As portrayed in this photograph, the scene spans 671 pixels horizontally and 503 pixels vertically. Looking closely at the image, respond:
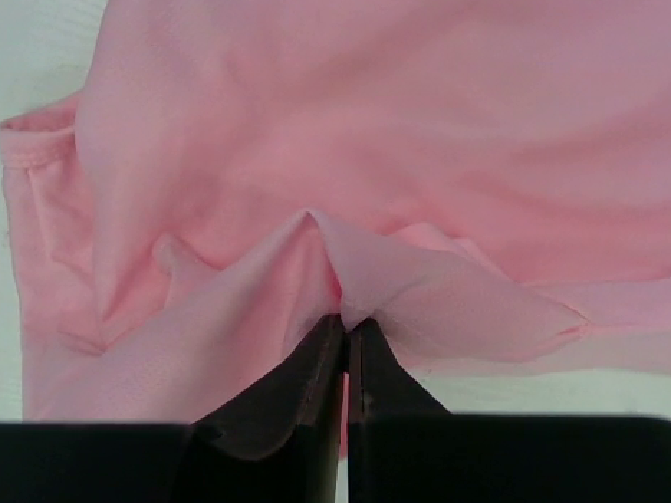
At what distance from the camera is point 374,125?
0.707ft

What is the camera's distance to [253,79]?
0.208 m

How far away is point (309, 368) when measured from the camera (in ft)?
0.340

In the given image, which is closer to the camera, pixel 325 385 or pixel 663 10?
pixel 325 385

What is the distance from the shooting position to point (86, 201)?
0.717 feet

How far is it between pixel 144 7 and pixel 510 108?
0.448 ft

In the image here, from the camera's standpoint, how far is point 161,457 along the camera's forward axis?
33 millimetres

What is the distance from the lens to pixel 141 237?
20.7 cm

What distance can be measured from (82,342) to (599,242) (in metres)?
0.205

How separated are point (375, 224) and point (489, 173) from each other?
49mm

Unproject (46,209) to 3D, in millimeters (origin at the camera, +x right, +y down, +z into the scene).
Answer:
(-108, -16, 216)

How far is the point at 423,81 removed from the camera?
21.5 centimetres

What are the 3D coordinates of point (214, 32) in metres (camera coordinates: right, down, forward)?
(-0.042, -0.076, 0.200)

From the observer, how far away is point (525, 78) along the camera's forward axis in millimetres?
214

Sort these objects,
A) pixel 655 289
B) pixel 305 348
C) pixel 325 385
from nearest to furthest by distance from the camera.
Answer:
pixel 325 385 → pixel 305 348 → pixel 655 289

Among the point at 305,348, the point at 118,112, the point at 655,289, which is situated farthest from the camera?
the point at 655,289

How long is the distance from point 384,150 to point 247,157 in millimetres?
52

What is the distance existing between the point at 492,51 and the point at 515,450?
20.7 centimetres

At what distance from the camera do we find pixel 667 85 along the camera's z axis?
0.689 feet

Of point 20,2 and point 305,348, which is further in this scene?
point 20,2

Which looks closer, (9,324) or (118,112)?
(118,112)

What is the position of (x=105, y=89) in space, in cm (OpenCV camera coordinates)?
(-7.8, -5.5, 19.6)

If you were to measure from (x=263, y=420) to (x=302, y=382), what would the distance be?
17 millimetres
